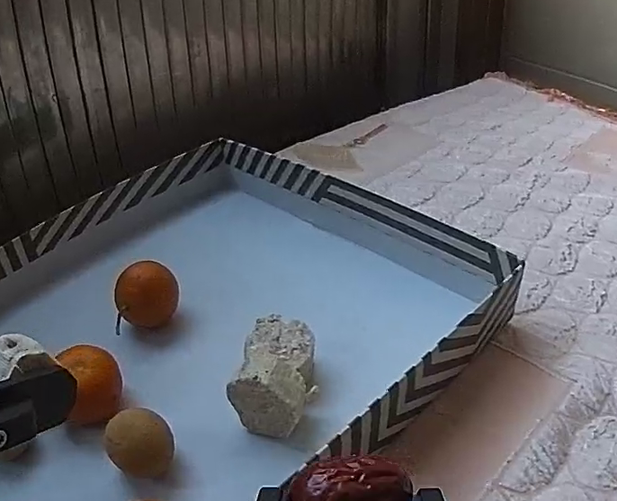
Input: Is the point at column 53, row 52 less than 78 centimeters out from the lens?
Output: Yes.
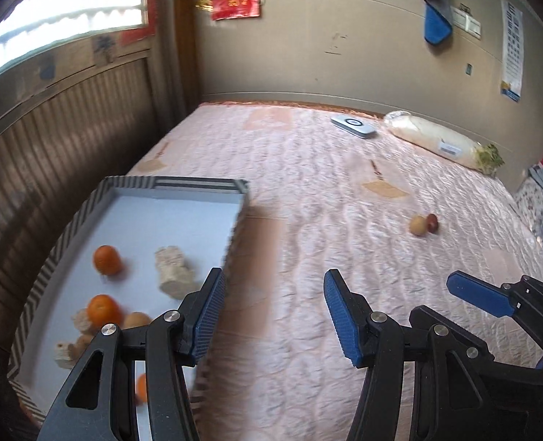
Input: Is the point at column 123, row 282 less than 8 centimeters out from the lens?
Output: No.
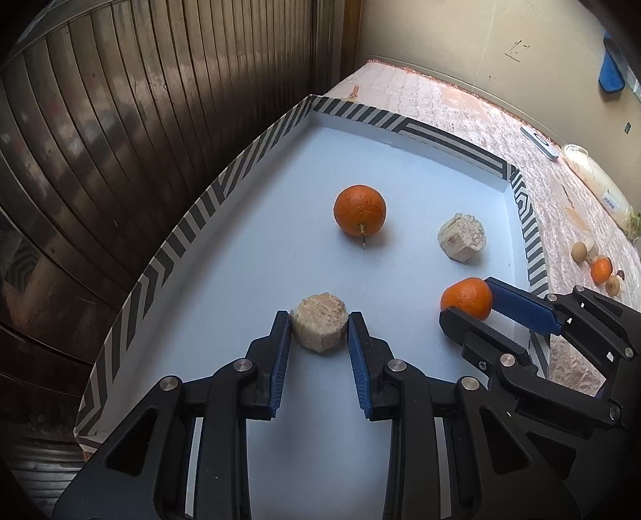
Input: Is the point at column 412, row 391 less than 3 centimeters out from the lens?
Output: No.
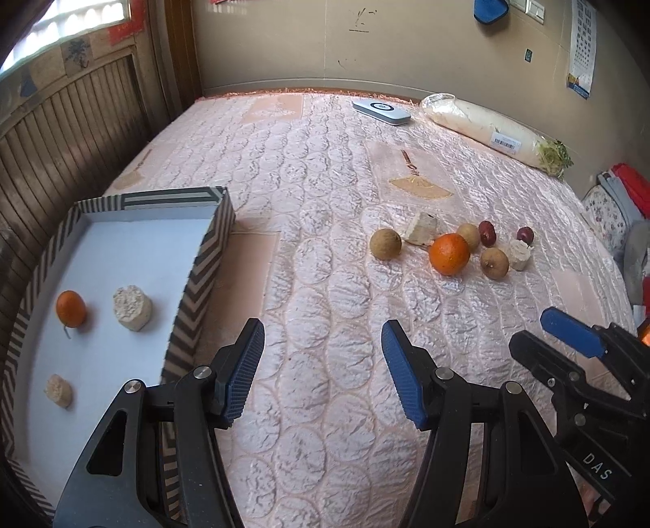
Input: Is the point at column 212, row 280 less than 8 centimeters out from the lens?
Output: No.
